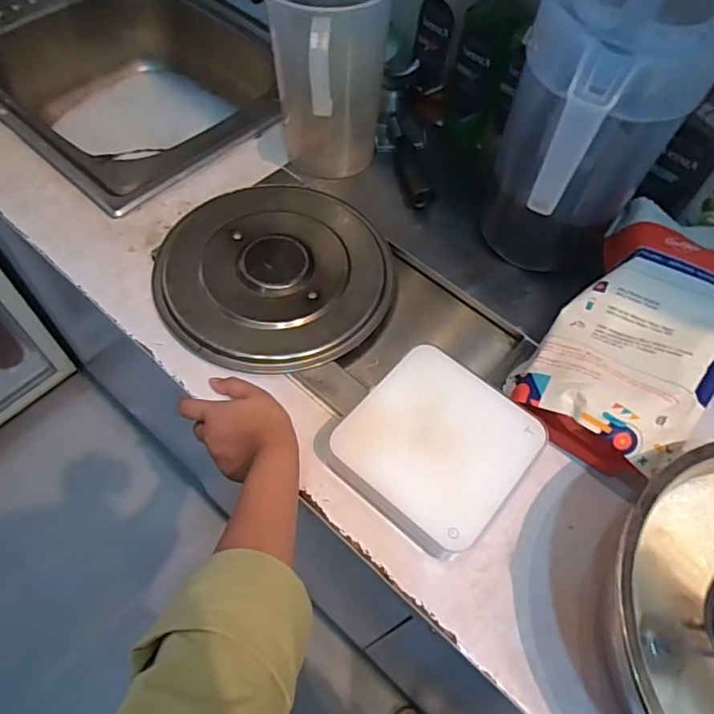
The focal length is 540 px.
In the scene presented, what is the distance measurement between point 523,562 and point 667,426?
175 mm

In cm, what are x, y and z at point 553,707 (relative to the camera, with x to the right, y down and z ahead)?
(15.6, 27.9, 43.3)

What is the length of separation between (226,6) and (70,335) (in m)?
0.904

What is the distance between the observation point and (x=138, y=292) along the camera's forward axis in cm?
61.2

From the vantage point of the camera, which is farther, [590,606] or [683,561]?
[590,606]

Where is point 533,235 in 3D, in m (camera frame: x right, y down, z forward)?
(0.206, -0.141, 0.632)

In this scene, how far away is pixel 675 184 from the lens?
2.013ft

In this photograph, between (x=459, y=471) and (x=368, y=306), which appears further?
(x=368, y=306)

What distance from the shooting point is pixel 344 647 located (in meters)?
1.189

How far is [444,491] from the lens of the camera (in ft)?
1.549

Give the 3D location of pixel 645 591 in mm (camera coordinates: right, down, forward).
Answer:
(213, 173, 400)

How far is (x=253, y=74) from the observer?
97.3 cm

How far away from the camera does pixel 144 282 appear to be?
2.048ft

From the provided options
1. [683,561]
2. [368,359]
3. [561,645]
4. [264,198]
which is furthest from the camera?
[264,198]

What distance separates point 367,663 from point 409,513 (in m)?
0.894

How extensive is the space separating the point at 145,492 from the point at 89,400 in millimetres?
318

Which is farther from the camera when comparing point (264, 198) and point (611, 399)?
point (264, 198)

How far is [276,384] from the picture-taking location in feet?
1.827

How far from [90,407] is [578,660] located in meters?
1.435

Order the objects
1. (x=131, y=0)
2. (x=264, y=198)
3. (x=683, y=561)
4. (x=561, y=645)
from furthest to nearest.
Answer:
(x=131, y=0) > (x=264, y=198) > (x=561, y=645) > (x=683, y=561)

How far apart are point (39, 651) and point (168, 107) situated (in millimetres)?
1302

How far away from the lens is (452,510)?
464 mm

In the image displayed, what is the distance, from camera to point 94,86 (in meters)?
1.013
